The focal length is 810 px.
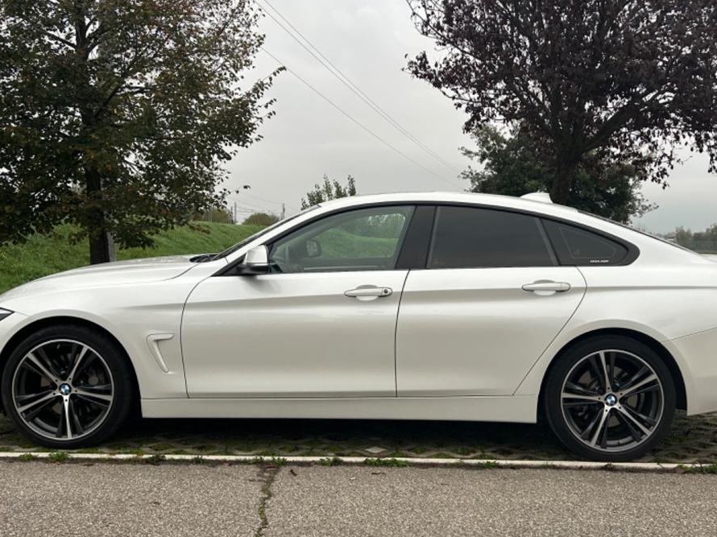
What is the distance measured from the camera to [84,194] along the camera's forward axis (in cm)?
1066

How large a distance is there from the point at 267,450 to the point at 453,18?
8.50m

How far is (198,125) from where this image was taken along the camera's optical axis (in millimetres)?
11067

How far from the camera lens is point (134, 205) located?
1060 cm

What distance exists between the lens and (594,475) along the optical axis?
4507 millimetres

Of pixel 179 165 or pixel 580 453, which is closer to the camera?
pixel 580 453

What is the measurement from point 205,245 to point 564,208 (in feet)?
91.3

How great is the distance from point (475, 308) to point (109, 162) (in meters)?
6.77

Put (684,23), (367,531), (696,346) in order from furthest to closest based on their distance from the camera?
(684,23)
(696,346)
(367,531)

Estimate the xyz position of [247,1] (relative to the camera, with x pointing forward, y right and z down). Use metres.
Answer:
(12.42, -1.70, -4.11)

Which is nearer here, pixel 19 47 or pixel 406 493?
pixel 406 493

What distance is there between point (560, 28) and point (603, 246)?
6372mm

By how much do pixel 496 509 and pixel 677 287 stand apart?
1794 millimetres

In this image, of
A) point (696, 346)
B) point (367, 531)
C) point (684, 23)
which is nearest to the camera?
point (367, 531)

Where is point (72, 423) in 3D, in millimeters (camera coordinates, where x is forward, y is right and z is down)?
(4969, -1715, 934)

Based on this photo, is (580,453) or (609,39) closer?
(580,453)

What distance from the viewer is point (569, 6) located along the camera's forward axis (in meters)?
10.2

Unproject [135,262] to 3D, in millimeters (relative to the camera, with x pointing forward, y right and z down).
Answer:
(5608, -1521, -40)

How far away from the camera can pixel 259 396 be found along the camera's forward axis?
15.8 ft

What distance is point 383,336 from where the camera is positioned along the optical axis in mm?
4715

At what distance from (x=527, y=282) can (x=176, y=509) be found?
229cm

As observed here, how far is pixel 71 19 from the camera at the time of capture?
1094 centimetres

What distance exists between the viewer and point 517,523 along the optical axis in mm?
3691
